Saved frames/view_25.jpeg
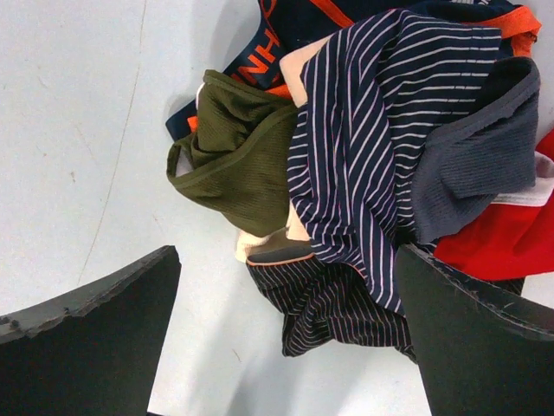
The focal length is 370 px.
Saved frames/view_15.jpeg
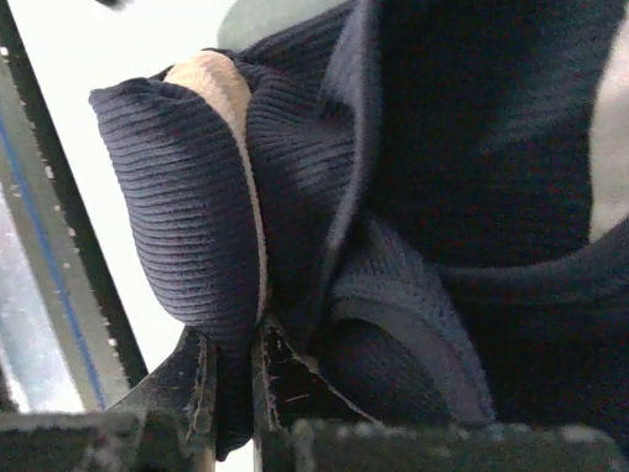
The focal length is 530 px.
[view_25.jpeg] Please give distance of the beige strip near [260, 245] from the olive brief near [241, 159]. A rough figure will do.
The distance of the beige strip near [260, 245] from the olive brief near [241, 159] is about 0.07m.
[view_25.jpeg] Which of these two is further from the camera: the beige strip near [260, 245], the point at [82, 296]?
Of the beige strip near [260, 245] and the point at [82, 296], the one sitting further away is the beige strip near [260, 245].
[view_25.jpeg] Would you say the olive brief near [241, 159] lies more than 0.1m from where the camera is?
Yes.
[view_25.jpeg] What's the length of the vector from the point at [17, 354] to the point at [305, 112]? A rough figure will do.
A string stretched from the point at [17, 354] to the point at [305, 112] would measure 0.19m.
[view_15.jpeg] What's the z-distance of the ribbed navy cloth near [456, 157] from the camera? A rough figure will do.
From where the picture was taken, the ribbed navy cloth near [456, 157] is about 0.10m away.
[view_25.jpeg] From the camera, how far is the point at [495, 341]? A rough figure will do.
The z-distance from the camera to the point at [495, 341] is 0.08m.
